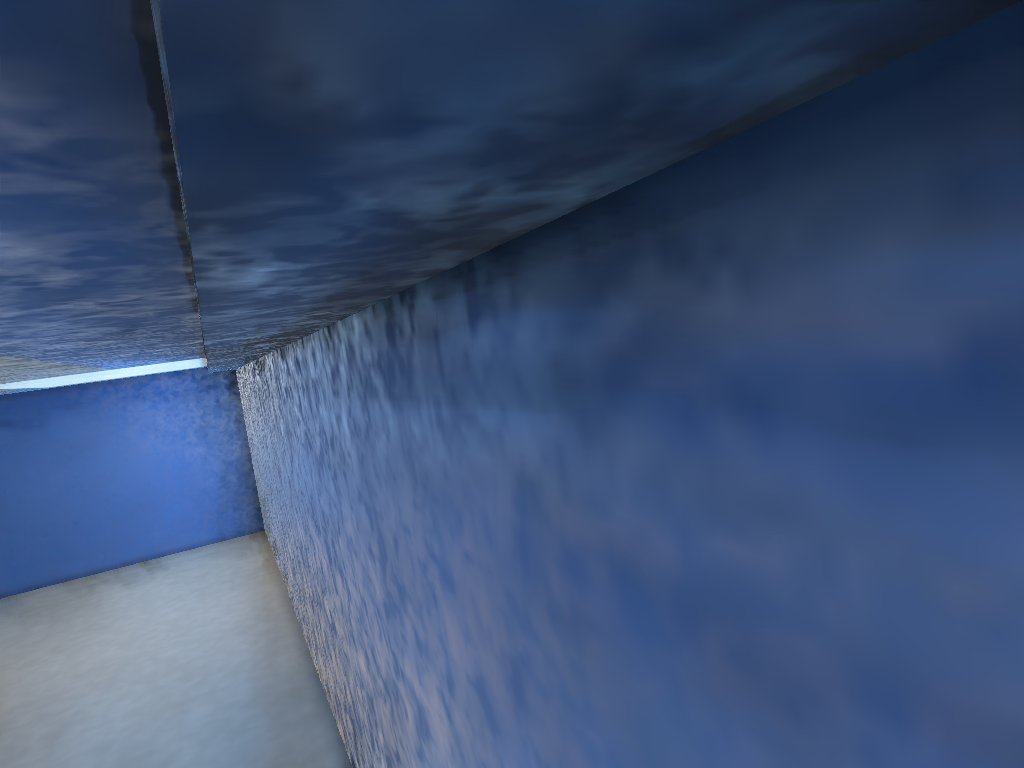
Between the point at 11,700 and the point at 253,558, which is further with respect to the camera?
the point at 253,558

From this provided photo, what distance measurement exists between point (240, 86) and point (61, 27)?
0.201ft

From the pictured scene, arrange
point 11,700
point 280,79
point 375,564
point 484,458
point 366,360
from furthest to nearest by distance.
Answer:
point 11,700
point 375,564
point 366,360
point 484,458
point 280,79

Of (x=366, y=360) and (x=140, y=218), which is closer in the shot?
(x=140, y=218)

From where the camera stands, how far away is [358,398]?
1.839 ft

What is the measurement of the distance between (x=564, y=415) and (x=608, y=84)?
0.484 ft

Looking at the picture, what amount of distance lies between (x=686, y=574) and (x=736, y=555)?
0.081 feet

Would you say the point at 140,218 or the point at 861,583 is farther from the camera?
the point at 140,218

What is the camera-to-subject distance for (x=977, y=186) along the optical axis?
0.334ft

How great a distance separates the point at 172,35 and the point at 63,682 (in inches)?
86.53

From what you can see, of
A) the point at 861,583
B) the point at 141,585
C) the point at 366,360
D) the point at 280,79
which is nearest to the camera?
the point at 280,79

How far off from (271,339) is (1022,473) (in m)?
0.748

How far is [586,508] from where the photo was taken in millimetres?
231

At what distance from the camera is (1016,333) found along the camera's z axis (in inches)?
3.95

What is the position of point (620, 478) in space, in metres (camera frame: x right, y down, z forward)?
(0.038, 0.033, 0.208)

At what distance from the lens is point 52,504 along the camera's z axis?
2575 millimetres

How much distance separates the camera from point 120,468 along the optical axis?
2.688m

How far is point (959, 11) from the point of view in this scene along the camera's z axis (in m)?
0.093

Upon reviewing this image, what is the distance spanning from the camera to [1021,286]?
9.9 cm

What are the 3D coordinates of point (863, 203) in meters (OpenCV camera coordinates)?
(0.071, -0.036, 0.119)

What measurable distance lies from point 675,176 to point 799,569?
108 mm

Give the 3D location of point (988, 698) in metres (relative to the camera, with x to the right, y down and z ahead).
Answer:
(0.092, 0.061, 0.114)

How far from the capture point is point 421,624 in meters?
0.490
